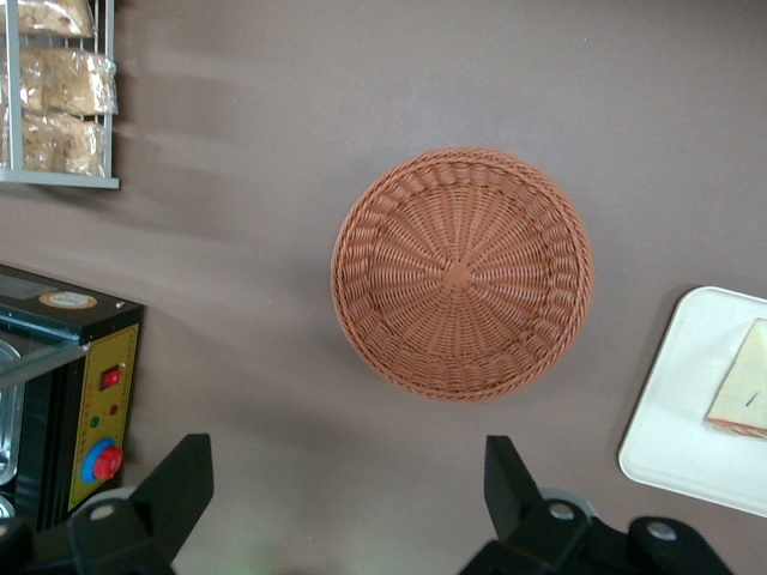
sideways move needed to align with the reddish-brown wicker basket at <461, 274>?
Measured left/right from the fingertips, the reddish-brown wicker basket at <461, 274> sits 0.11 m to the right.
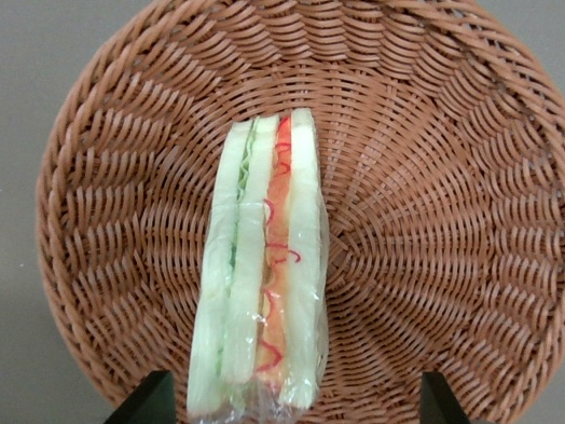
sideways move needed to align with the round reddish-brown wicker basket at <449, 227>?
Measured left/right from the fingertips, the round reddish-brown wicker basket at <449, 227> sits 0.08 m to the right.
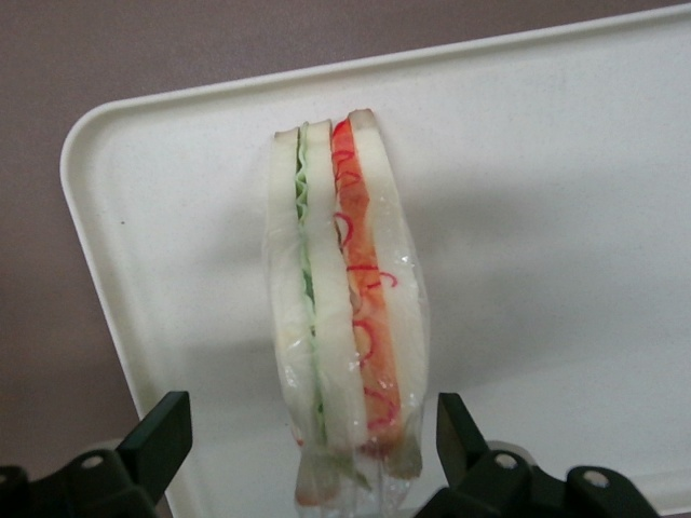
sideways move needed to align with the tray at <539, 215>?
Measured left/right from the fingertips, the tray at <539, 215> sits 0.11 m to the right.
